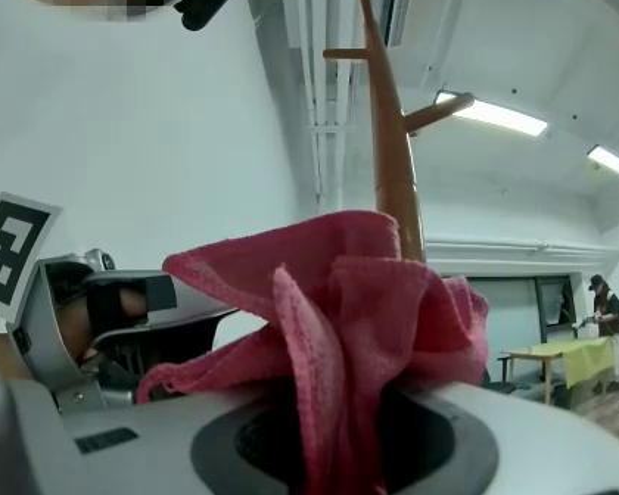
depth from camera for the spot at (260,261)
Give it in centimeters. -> The spot at (260,261) sits about 9.7 centimeters away.
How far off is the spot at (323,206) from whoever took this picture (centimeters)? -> That's 278.6 centimeters.
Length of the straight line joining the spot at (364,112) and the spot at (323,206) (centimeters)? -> Best guess: 121.8 centimeters.
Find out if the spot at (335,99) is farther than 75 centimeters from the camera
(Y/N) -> Y
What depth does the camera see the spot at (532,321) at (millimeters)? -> It's roughly 2390 millimeters from the lens.
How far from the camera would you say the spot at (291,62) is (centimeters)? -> The depth is 168.4 centimeters.
